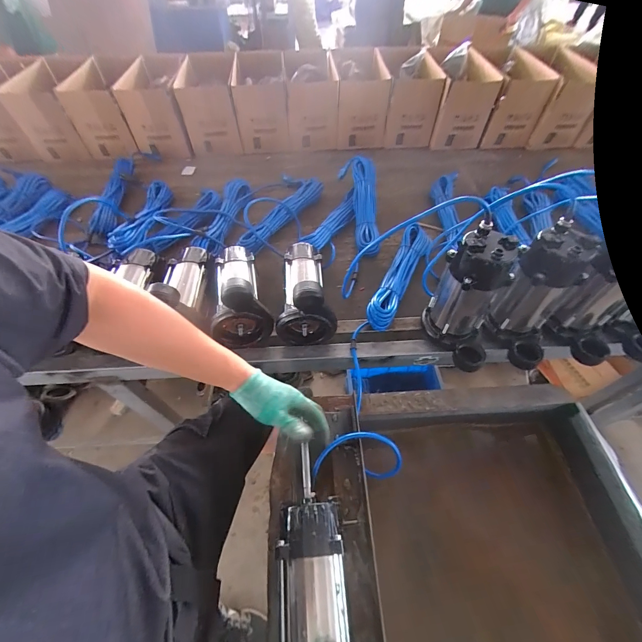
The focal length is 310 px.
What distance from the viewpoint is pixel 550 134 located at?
1.087 m

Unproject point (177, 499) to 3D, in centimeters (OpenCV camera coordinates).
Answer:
(-22.1, 27.4, 47.4)

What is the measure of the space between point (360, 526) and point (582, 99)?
1383 millimetres

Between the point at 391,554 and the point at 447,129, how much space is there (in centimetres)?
131.2

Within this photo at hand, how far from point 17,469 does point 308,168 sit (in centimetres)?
114.1

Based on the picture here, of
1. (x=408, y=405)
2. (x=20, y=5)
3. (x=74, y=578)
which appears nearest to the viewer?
(x=74, y=578)

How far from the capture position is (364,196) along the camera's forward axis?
0.867 m

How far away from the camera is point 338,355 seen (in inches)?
25.39

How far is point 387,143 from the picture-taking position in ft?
3.679

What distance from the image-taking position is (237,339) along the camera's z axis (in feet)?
2.125

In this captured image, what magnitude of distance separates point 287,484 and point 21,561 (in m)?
0.369

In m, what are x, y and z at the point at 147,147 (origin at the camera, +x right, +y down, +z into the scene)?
(-0.578, -0.578, 1.027)

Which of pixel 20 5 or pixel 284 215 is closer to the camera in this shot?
pixel 284 215

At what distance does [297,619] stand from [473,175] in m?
1.302

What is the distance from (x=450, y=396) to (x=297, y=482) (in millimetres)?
329

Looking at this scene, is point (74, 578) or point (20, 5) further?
point (20, 5)

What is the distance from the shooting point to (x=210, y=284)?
2.384 feet

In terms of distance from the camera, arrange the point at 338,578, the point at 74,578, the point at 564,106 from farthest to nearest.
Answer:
1. the point at 564,106
2. the point at 338,578
3. the point at 74,578

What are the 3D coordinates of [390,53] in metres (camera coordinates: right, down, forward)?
(0.252, -0.978, 1.125)

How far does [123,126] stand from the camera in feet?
3.162

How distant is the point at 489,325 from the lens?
0.643 m

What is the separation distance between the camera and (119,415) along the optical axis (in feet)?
4.384
